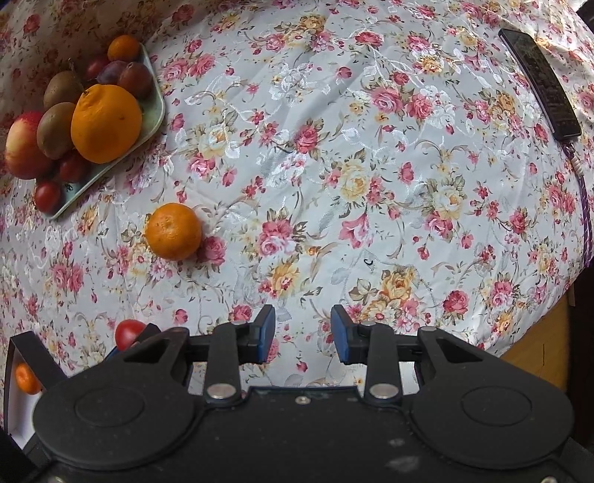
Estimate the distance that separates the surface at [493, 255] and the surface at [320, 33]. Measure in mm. 266 millimeters
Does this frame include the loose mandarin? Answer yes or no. yes
